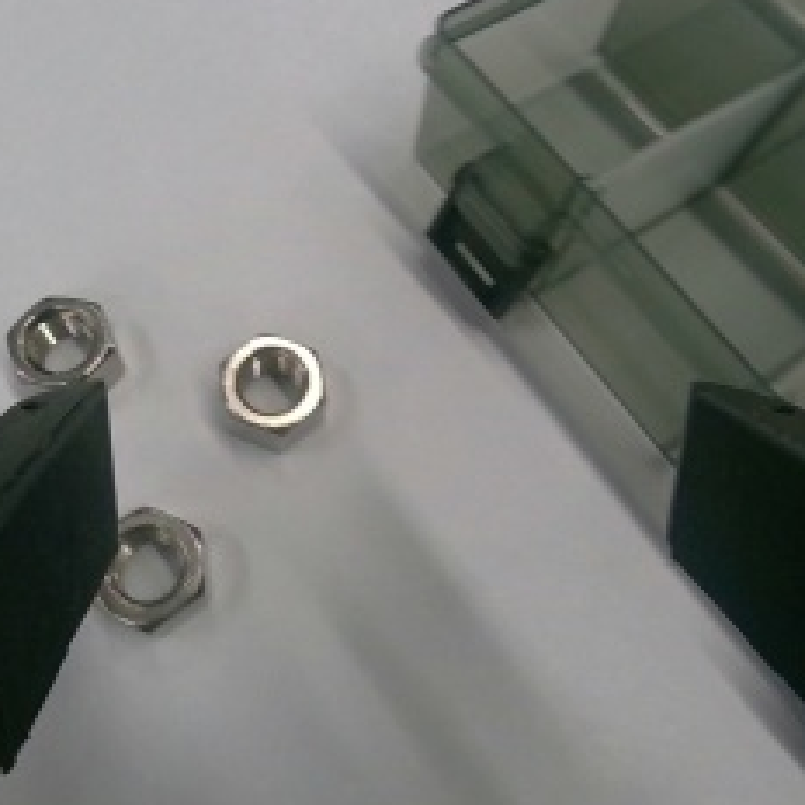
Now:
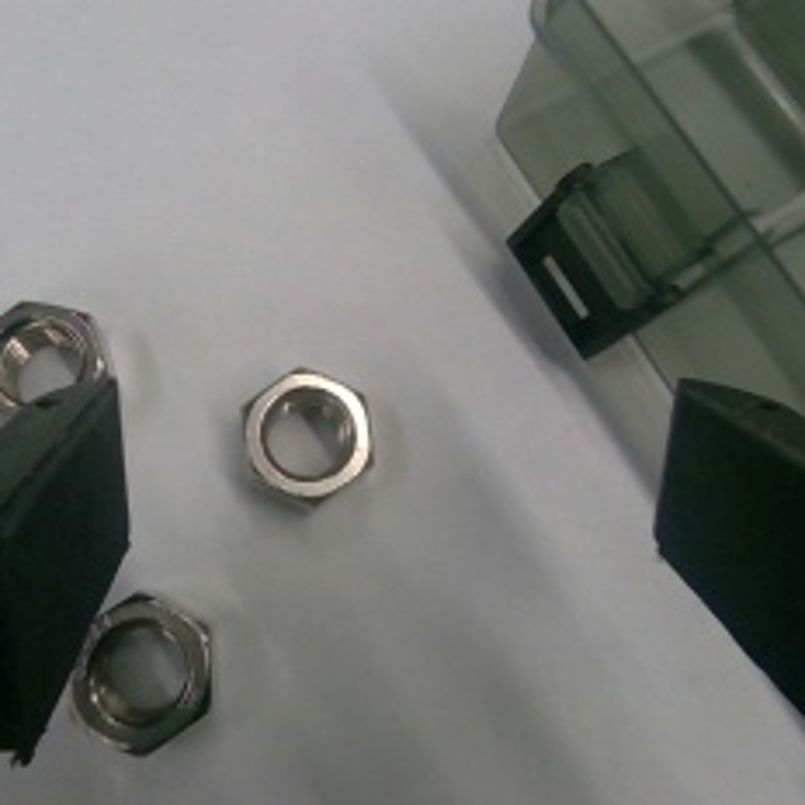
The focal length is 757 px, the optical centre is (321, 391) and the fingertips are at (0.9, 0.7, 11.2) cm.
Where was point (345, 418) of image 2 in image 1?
[300, 366]
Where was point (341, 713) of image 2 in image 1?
[314, 604]
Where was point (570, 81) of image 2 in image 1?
[455, 107]
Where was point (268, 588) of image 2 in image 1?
[248, 503]
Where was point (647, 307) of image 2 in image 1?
[526, 261]
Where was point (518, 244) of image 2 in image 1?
[434, 233]
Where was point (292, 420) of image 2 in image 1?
[259, 370]
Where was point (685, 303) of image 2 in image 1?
[559, 260]
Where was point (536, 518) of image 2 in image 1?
[467, 445]
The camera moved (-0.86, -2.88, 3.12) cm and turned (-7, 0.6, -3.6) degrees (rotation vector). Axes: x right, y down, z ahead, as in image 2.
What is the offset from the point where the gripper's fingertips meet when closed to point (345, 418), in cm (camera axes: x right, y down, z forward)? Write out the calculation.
Same point in image 1: (300, 366)
Lens distortion: small
Corrected for the turn = (300, 366) rotated by (7, -0.6, 3.6) degrees = (296, 271)
Shift in y = 271 − 418 = -147 px
Pixels from centre = 271 − 391 = -120 px
Depth = (focal length × move down − pixels from centre × move ahead) / shift = (757 × (-2.88) − (-120) × 3.12) / (-147) = (-2180.16 − (-374.4)) / (-147) = -1805.76 / (-147) = 12.3 cm
Right of the camera = (x − centre x) × depth / focal length = (345 − 321) × 12.3 / 757 = 0.4 cm
Down from the camera = (y − centre y) × depth / focal length = (418 − 391) × 12.3 / 757 = 0.4 cm
From the fingertips = (right, down, depth) − fingertips = (0.4, 0.4, 12.3) − (0.9, 0.7, 11.2) = (-0.5, -0.3, 1.1) cm
Would closing now pinch that exact spot? maybe
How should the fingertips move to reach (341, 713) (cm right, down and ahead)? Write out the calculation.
Same point in image 1: (314, 604)
Lens distortion: small
Corrected for the turn = (314, 604) rotated by (7, -0.6, 3.6) degrees = (296, 506)
Shift in y = 506 − 713 = -207 px
Pixels from centre = 506 − 391 = 115 px
Depth = (focal length × move down − pixels from centre × move ahead) / shift = (757 × (-2.88) − 115 × 3.12) / (-207) = (-2180.16 − 358.8) / (-207) = -2538.96 / (-207) = 12.3 cm
Right of the camera = (x − centre x) × depth / focal length = (341 − 321) × 12.3 / 757 = 0.3 cm
Down from the camera = (y − centre y) × depth / focal length = (713 − 391) × 12.3 / 757 = 5.2 cm
From the fingertips = (right, down, depth) − fingertips = (0.3, 5.2, 12.3) − (0.9, 0.7, 11.2) = (-0.6, 4.5, 1.1) cm
Would closing now pinch that exact spot? no
